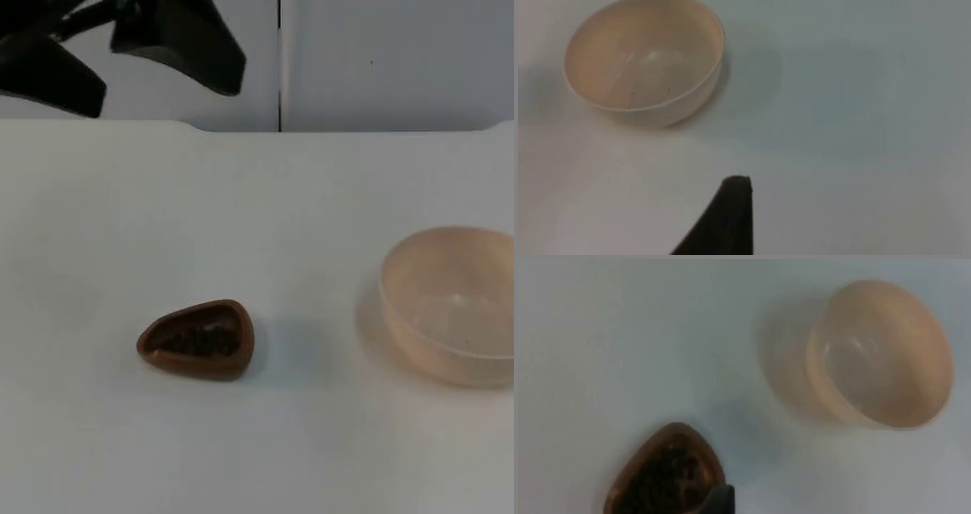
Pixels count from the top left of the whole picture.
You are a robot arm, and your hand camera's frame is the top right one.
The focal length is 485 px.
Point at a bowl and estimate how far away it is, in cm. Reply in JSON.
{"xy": [644, 57], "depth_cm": 50.5}
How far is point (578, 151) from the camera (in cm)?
45.5
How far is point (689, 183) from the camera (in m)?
0.427
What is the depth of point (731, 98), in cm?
48.5
